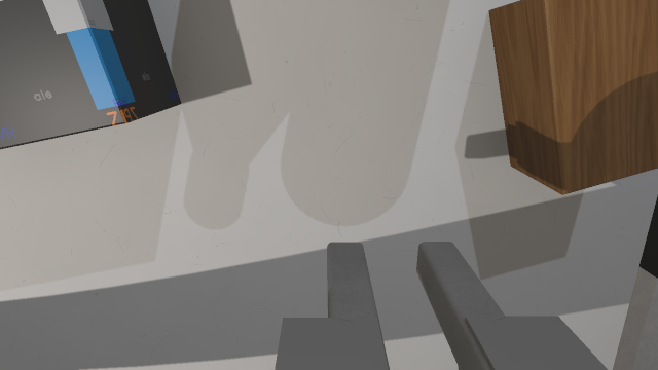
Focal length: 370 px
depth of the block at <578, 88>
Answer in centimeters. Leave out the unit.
17.2

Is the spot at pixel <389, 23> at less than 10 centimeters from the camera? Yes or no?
No

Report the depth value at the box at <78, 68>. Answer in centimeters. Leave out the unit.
14.9

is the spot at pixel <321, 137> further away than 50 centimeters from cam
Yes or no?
No

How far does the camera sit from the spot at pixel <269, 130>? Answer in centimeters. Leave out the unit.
22.9

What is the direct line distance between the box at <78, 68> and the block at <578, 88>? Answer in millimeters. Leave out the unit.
219

